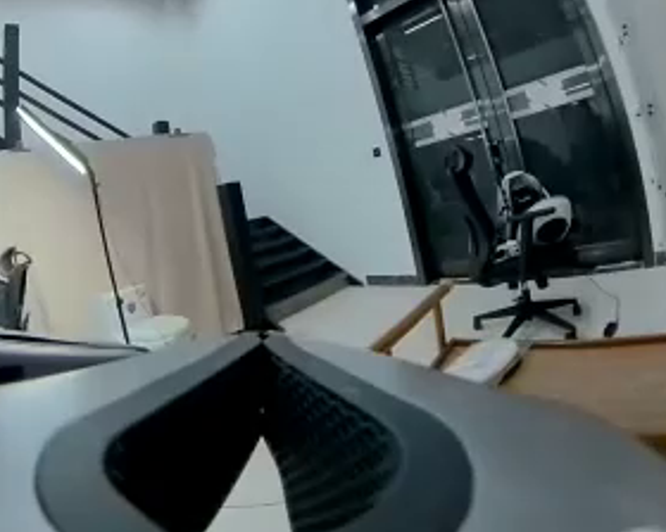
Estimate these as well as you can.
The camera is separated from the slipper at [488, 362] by 68 cm.
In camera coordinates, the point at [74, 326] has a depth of 223 cm.
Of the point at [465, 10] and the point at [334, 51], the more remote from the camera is the point at [334, 51].
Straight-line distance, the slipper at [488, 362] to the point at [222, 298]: 259 cm.
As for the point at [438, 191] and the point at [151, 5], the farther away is the point at [151, 5].
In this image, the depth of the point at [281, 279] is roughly 352 cm.
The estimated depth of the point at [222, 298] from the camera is 298 cm.
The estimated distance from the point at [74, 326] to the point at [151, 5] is 455 cm.
